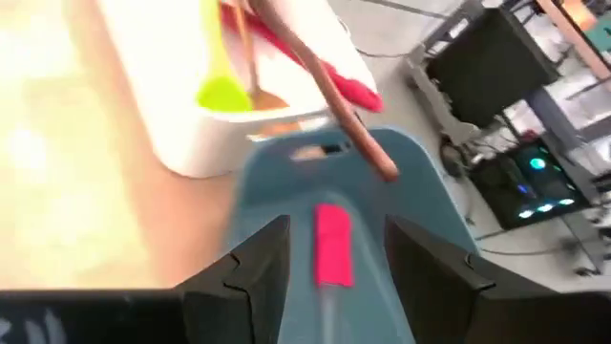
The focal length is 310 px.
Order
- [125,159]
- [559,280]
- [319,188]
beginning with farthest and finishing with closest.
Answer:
[559,280], [319,188], [125,159]

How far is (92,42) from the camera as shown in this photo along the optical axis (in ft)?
0.68

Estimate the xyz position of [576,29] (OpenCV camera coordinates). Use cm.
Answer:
(143.7, -78.1, 164.6)

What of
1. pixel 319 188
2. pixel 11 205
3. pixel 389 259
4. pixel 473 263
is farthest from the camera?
pixel 319 188

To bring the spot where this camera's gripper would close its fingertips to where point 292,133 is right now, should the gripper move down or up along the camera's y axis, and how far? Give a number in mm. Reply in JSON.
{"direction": "up", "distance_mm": 39}

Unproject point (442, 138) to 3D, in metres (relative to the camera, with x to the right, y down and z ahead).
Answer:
(0.928, -0.254, 2.127)

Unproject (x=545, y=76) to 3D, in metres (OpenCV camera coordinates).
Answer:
(1.276, -0.526, 1.645)

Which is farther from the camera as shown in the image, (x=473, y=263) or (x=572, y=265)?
(x=572, y=265)

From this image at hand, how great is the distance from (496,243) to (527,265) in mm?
310

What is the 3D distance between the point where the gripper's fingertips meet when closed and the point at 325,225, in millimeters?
117

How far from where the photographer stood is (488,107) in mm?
1904

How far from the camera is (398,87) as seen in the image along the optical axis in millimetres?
2119

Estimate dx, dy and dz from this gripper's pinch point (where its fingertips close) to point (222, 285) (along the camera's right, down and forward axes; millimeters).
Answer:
(-27, 3, -50)

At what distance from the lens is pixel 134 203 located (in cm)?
17.8

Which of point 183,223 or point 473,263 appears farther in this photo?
point 183,223

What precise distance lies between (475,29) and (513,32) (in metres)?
0.21

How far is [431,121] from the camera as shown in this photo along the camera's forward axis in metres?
2.15

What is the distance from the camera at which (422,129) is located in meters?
2.04

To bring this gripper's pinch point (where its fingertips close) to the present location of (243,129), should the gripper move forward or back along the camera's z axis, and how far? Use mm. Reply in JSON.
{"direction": "forward", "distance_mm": 42}

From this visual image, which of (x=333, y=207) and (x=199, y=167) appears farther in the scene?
(x=333, y=207)

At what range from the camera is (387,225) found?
0.344 feet

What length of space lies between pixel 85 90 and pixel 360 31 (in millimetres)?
2271

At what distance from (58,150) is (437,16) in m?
3.62

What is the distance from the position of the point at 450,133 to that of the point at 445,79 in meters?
0.36

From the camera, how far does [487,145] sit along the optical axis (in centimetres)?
209.2

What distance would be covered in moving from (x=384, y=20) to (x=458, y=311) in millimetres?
2753

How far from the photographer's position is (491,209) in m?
2.06
